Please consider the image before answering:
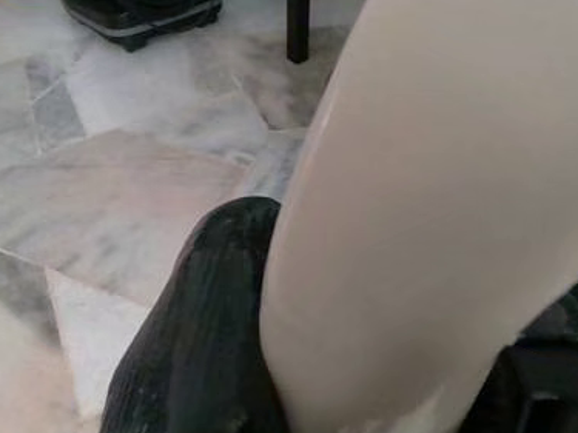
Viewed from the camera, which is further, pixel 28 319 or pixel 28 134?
pixel 28 134

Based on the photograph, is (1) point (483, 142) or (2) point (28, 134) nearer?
(1) point (483, 142)

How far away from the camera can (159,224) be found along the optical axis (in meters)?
0.962

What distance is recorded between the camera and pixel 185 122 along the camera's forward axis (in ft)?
3.633

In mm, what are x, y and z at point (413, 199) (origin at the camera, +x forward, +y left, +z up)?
(67, -13, 2)

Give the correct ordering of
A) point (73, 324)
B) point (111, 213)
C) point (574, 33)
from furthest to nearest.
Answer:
point (111, 213) → point (73, 324) → point (574, 33)

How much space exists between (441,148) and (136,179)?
0.995m

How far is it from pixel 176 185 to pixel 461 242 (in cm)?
96.6

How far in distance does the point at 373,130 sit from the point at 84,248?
0.925 metres

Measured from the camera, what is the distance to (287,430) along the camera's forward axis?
60mm

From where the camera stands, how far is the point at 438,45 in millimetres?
62

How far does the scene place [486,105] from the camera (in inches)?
2.40

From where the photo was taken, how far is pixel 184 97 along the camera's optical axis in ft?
3.774

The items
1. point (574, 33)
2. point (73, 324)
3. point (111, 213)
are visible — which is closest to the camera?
point (574, 33)

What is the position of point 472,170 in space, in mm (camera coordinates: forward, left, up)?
(64, -18, 5)

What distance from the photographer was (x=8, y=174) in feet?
3.379

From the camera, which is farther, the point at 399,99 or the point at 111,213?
the point at 111,213

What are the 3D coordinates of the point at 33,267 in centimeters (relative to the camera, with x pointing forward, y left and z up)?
(91.1, 38.1, -7.5)

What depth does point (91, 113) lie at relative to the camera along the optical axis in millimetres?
1124

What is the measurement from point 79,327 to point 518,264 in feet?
2.807

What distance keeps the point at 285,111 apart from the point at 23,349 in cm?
59.0

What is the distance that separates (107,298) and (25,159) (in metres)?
0.333

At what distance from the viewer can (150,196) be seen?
3.270 feet
